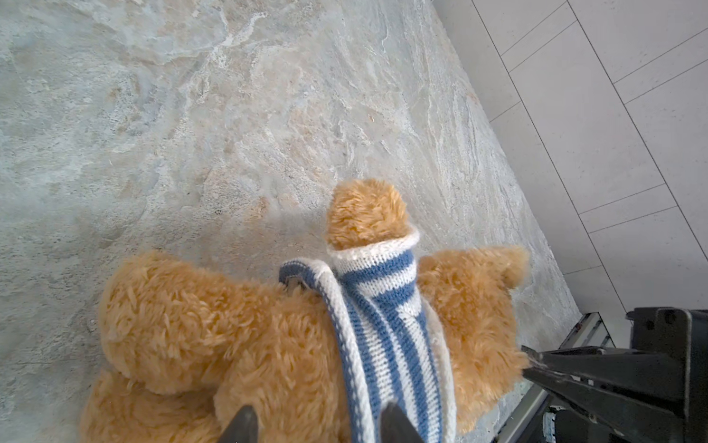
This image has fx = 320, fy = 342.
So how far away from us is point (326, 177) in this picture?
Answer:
About 14.3 in
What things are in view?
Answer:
Plush toy, striped knit garment, stone-look surface, tiled floor, black gripper parts
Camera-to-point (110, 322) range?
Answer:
About 5.2 in
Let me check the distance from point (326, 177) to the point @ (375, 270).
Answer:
About 8.9 in
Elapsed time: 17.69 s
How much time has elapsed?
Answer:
17.69 seconds have elapsed.
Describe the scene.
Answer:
A fluffy tan stuffed animal wearing a blue and white striped knit garment lies on a mottled grey, stone-look surface. Dark gripper parts show at the bottom and right edges. Pale grey tiles are visible beyond the surface at the upper right.
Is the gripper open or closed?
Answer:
It looks open
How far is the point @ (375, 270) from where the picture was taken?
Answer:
About 6.0 in
